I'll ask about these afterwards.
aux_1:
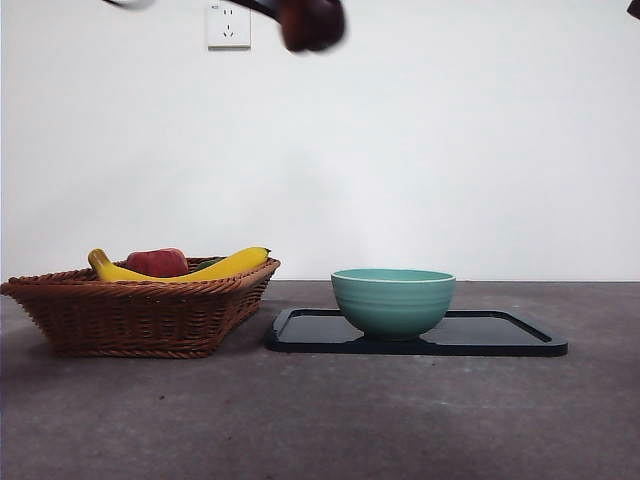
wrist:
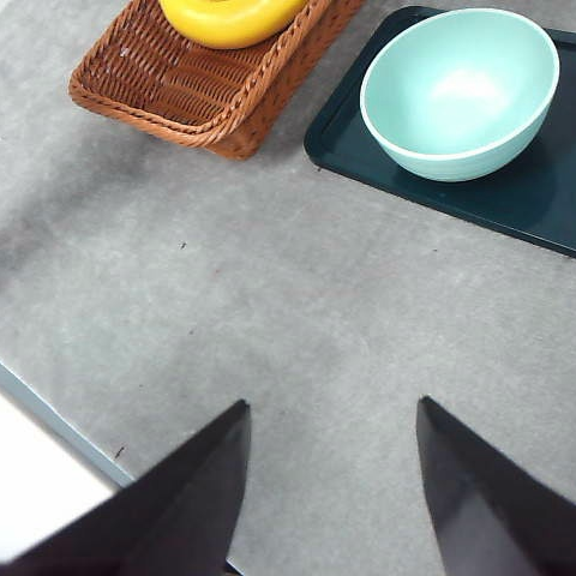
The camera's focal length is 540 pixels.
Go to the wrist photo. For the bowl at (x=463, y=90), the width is 11.9 cm.
